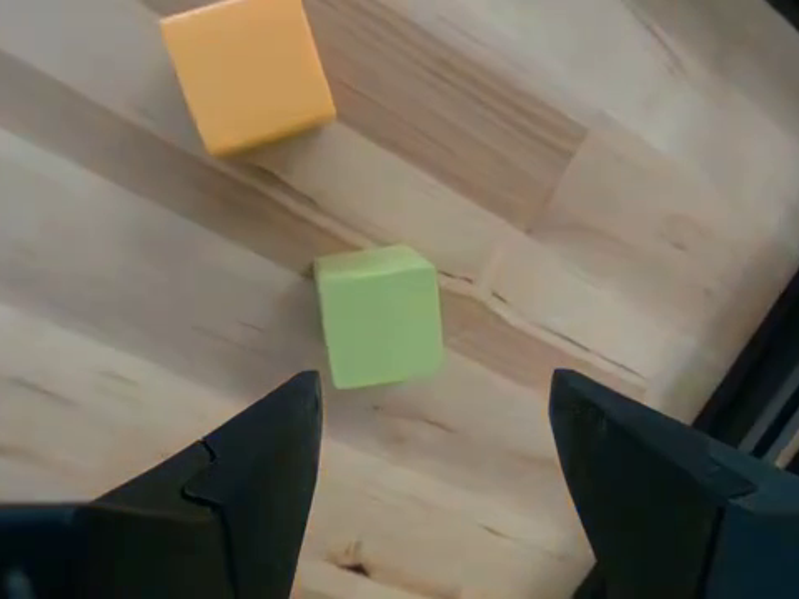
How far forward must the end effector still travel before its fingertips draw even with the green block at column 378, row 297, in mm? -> Close to 34 millimeters.
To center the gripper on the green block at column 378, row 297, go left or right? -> Left for the green block at column 378, row 297.
